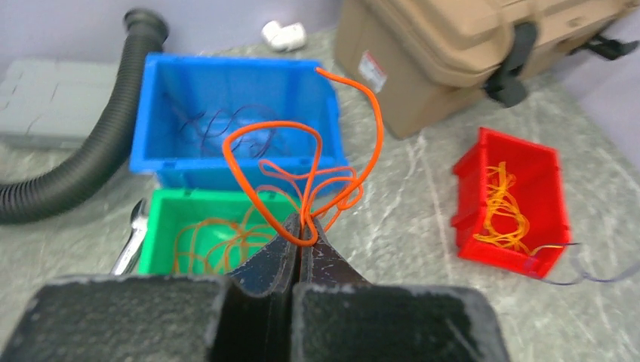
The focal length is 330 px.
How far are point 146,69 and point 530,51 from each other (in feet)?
1.441

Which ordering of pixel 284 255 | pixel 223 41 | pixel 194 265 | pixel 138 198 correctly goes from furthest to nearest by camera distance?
1. pixel 223 41
2. pixel 138 198
3. pixel 194 265
4. pixel 284 255

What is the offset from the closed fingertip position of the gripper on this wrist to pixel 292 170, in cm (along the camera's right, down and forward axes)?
(-2.2, -3.1, 19.8)

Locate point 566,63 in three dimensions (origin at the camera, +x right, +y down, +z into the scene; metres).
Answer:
(0.507, -0.245, 0.660)

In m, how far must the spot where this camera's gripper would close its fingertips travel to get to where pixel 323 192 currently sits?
0.296

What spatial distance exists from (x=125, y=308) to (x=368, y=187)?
45.1 cm

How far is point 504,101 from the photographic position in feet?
1.263

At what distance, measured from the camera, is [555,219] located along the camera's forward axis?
16.45 inches

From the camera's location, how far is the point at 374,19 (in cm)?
43.0

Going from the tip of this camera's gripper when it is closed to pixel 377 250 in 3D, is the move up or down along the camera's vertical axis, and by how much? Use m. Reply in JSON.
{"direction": "down", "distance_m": 0.073}

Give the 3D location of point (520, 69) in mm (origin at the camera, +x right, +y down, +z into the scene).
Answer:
(242, -137, 388)

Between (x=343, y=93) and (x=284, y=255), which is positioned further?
(x=343, y=93)

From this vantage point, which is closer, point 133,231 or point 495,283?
point 133,231

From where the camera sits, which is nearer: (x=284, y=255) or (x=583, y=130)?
(x=284, y=255)

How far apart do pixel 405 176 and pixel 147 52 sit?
386 mm

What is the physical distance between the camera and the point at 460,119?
1.846ft

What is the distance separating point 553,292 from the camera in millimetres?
448

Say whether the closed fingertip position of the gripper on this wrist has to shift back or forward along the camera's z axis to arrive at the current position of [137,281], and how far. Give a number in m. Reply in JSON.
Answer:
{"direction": "back", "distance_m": 0.115}

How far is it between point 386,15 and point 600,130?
1.678 ft

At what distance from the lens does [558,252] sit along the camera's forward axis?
402 millimetres

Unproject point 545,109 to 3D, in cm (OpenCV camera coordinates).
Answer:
(42.9, -13.9, 61.1)

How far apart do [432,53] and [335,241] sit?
0.254m

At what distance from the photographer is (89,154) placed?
340 millimetres

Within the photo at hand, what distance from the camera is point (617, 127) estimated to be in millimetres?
618

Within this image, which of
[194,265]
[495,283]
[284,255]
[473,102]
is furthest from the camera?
[473,102]

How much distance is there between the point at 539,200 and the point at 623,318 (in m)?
0.199

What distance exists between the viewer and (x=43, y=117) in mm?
388
